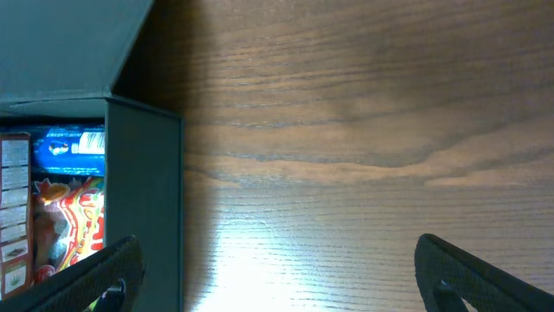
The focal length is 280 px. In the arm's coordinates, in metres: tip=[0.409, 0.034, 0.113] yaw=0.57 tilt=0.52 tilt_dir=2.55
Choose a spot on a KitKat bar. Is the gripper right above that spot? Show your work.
KitKat bar: at (16, 219)
Where the gripper would land: (311, 208)
Offset right in the image ~ -0.220 m
Offset up in the image ~ -0.011 m
Image right, in the arm's axes = (cos(yaw), sin(yaw)) = (cos(0.57), sin(0.57)) = (0.842, 0.540)
Image up, in the arm's axes = (-sin(yaw), cos(yaw)) = (-0.540, 0.842)
Move = offset right * image right + offset up * image up = -0.220 * (0.842, 0.540) + (-0.011) * (-0.540, 0.842) = (-0.179, -0.128) m
Target = tip + move = (0.409, 0.034) + (-0.179, -0.128) = (0.230, -0.094) m
Length of the move = sqrt((-0.179)**2 + (-0.128)**2) = 0.220 m
Lined up (within 0.02 m)? 0.220 >= 0.02, so no
